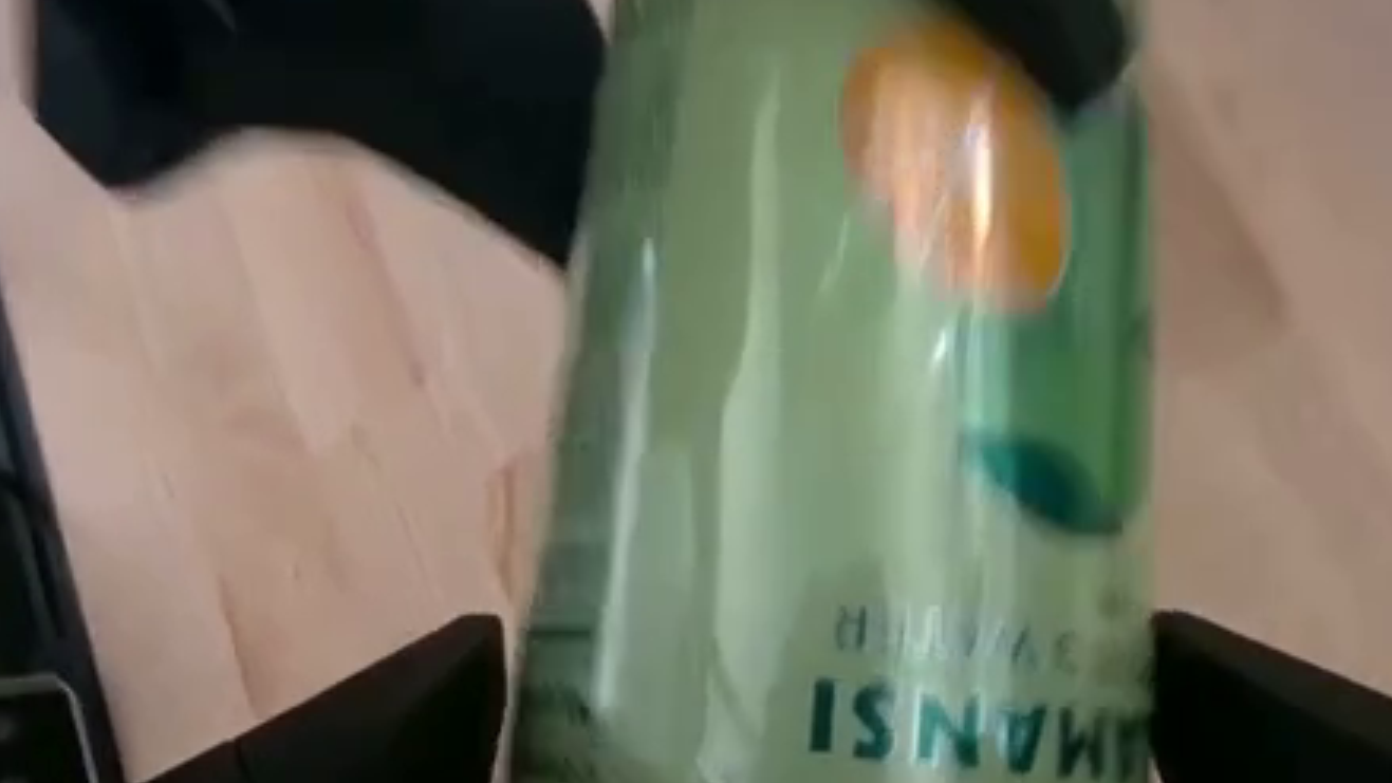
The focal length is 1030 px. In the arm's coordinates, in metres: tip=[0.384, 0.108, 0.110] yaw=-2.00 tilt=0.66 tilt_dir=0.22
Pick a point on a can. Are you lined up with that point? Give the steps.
Can: pixel (819, 530)
Spot straight below the gripper: (834, 647)
Offset right in the image ~ 0.008 m
Offset up in the image ~ 0.010 m
Image right, in the arm's axes = (cos(yaw), sin(yaw)) = (cos(-2.00), sin(-2.00)) = (-0.416, -0.909)
Image up, in the arm's axes = (-sin(yaw), cos(yaw)) = (0.909, -0.416)
Move = offset right * image right + offset up * image up = 0.008 * (-0.416, -0.909) + 0.010 * (0.909, -0.416) = (0.006, -0.011) m
New position = tip + move = (0.384, 0.108) + (0.006, -0.011) = (0.390, 0.097) m
Length of the move = sqrt(0.006**2 + (-0.011)**2) = 0.013 m
Lined up (within 0.02 m)? 0.013 < 0.02, so yes
